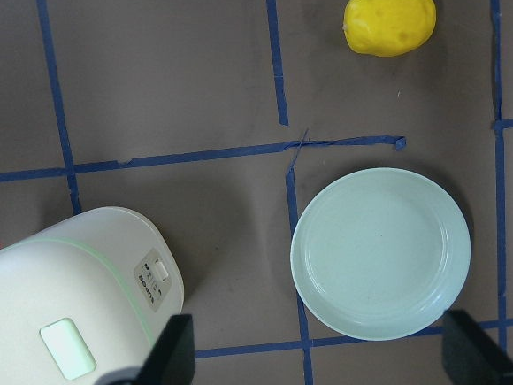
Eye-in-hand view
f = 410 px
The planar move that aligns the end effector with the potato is 8.5 centimetres to the right and 18.1 centimetres up.
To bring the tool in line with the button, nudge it left.
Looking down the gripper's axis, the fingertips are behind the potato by 24.2 centimetres.
